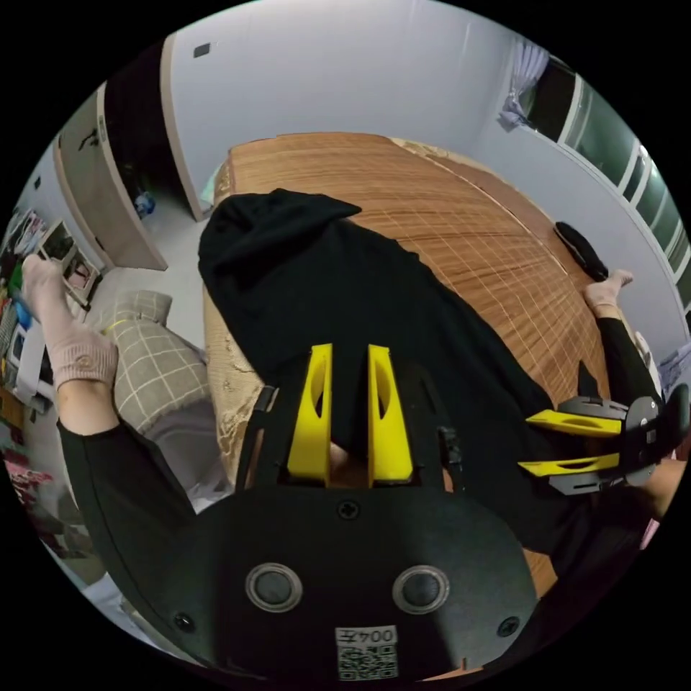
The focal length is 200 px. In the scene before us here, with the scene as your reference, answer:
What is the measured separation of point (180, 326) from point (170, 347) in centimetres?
90.2

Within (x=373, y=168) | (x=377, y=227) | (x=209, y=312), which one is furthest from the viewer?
(x=373, y=168)

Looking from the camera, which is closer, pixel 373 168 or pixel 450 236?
pixel 450 236

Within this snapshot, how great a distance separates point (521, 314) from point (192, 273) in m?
1.653

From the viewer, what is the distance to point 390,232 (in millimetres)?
332

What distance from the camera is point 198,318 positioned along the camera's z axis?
3.120 feet

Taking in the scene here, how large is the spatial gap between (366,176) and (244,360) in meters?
0.595

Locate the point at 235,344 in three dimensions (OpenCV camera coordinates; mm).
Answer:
(-133, -8, 222)

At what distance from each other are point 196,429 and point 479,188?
1.290 m

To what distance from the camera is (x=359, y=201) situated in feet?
1.229

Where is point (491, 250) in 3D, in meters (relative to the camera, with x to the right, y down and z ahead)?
(0.338, -0.235, 0.370)

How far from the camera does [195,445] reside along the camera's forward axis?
37.9cm

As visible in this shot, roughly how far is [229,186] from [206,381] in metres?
0.524

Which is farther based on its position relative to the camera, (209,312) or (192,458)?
(192,458)

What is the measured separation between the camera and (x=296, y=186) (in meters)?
0.386

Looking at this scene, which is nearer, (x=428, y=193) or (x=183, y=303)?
(x=428, y=193)

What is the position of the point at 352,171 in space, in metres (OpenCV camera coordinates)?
(0.016, -0.540, 0.470)

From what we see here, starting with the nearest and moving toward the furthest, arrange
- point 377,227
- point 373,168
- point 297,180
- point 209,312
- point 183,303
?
point 209,312 < point 377,227 < point 297,180 < point 373,168 < point 183,303

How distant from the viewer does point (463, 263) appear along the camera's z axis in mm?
326

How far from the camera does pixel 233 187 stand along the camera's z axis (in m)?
0.384

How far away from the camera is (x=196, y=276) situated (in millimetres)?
1070

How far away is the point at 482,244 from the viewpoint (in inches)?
14.75

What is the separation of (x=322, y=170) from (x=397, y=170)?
0.270m
